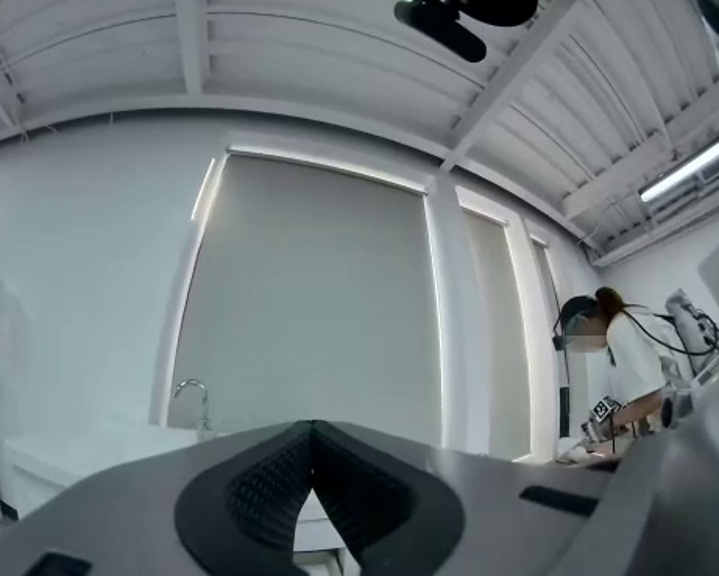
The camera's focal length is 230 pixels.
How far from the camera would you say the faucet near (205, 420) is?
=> 0.66 metres.
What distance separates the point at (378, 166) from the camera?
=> 1.66 metres.
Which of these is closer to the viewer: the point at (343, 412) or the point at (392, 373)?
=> The point at (343, 412).
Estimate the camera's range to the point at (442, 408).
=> 1.30 metres.
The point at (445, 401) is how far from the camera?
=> 1.31 metres.
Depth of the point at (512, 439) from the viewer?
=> 1.43 metres.
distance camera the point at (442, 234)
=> 1.66 metres.
